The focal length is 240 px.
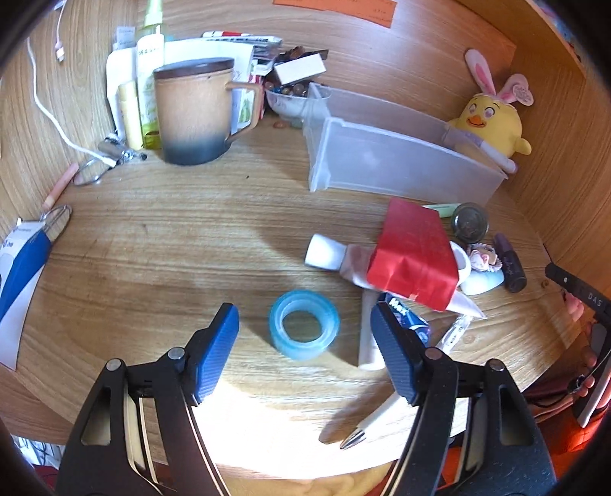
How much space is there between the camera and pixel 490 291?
0.18 metres

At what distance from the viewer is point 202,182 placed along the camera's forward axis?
21.4cm

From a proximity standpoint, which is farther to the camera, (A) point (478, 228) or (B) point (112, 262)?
(A) point (478, 228)

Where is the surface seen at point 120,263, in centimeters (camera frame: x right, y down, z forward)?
(-14.4, 1.3, 14.1)

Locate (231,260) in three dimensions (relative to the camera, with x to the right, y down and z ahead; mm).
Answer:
(-53, 10, 162)

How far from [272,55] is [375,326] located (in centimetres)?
34.9

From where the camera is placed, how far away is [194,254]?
0.16m

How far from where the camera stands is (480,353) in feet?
0.45

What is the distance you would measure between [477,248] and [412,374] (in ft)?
0.59

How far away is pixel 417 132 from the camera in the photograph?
327mm

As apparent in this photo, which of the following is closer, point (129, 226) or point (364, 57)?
point (129, 226)

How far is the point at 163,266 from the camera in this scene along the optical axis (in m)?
0.15

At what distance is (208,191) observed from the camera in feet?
0.68

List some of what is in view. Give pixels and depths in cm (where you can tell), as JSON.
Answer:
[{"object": "chick", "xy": [491, 124]}, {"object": "lidded mug", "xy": [197, 115], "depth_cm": 18.5}, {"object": "blue box", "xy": [411, 324]}, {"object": "bin", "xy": [401, 168], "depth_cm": 21.4}, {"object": "pen", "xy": [378, 420], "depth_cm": 9.5}, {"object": "red packet", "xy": [414, 256], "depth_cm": 12.5}]

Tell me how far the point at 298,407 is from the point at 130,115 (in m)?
0.35

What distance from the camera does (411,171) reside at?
21.6cm

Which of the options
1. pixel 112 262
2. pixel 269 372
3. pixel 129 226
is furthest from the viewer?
pixel 129 226

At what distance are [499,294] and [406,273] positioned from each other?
0.522 feet
